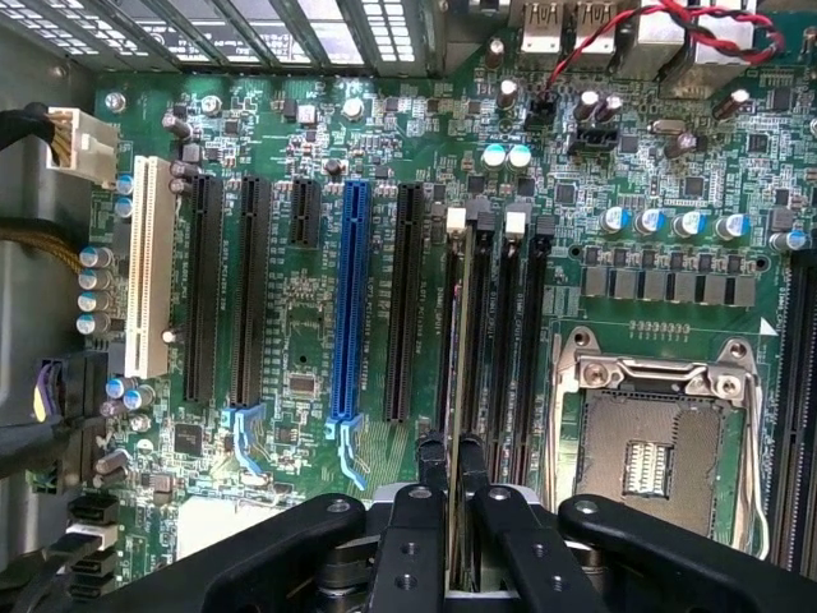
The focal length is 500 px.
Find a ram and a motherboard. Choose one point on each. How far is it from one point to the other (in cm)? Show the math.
Ram: pixel (455, 332), depth ≈ 19.1 cm
Motherboard: pixel (308, 332), depth ≈ 20.1 cm
Gap across the image ≈ 5.8 cm
Depth gap = 20.1 - 19.1 = 1.0 cm
Straight-line distance = √(gap across the image² + depth gap²) = √(5.8² + 1.0²) = 5.9 cm
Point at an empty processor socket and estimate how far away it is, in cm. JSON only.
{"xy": [649, 447], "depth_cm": 18.7}
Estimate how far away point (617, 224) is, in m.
0.179
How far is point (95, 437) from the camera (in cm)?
20.5
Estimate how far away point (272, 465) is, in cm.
20.5
